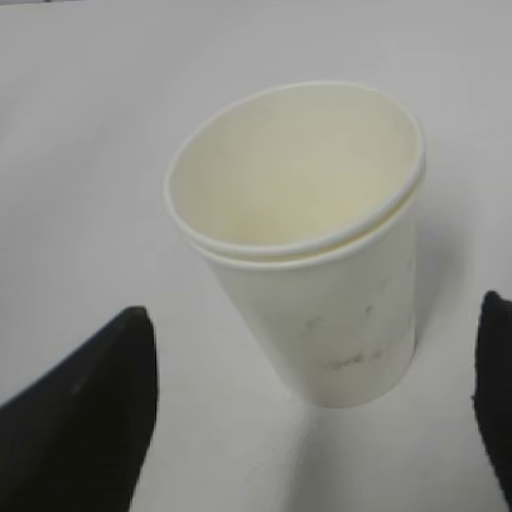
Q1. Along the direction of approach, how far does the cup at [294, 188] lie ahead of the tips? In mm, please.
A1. 84 mm.

